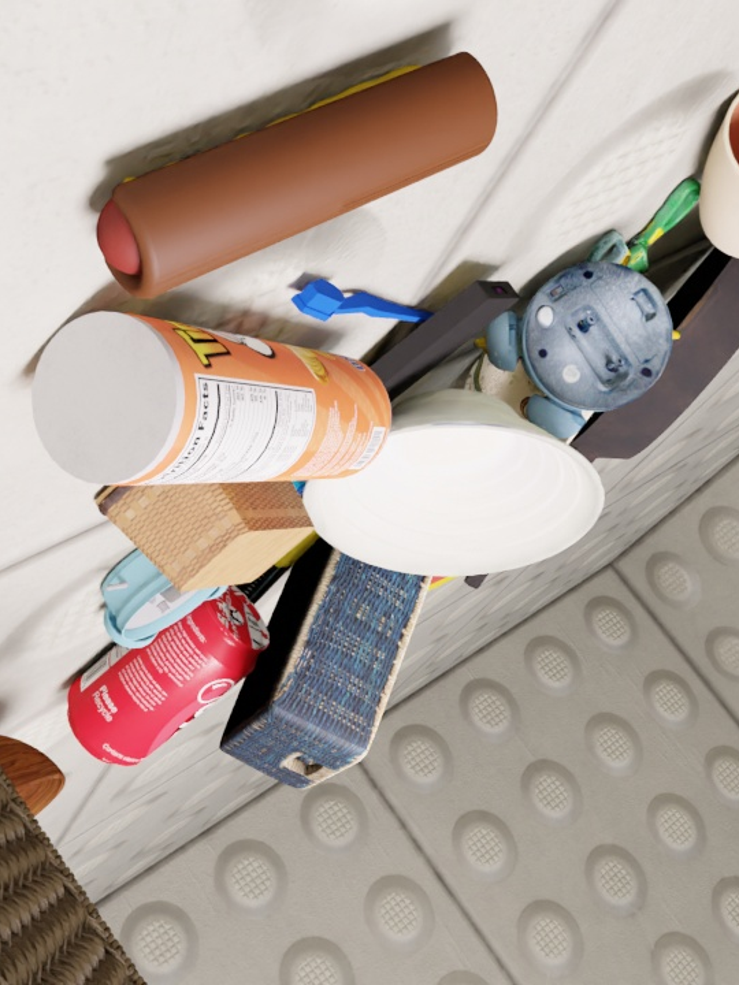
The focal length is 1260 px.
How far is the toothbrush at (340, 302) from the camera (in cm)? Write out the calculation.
Opposite edges: (301, 286), (420, 322)
Physical size across the view ≈ 6.1 cm
Apparent size = sqrt((420 - 301)^2 + (322 - 286)^2) = 124 px
Distance from the camera = focal length * physical size / apparent size = 1260 * 6.1 / 124 = 62.0 cm
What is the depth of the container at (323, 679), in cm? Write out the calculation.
Opposite edges: (368, 564), (282, 784)
Physical size across the view ≈ 16.4 cm
Apparent size = sqrt((368 - 282)^2 + (784 - 564)^2) = 236 px
Distance from the camera = focal length * physical size / apparent size = 1260 * 16.4 / 236 = 87.6 cm
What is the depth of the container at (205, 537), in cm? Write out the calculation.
Opposite edges: (106, 519), (306, 512)
Physical size across the view ≈ 10.3 cm
Apparent size = sqrt((306 - 106)^2 + (519 - 512)^2) = 200 px
Distance from the camera = focal length * physical size / apparent size = 1260 * 10.3 / 200 = 64.9 cm
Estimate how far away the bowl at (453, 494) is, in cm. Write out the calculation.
Opposite edges: (302, 494), (605, 494)
Physical size across the view ≈ 18.3 cm
Apparent size = 605 - 302 = 303 px
Distance from the camera = focal length * physical size / apparent size = 1260 * 18.3 / 303 = 76.1 cm
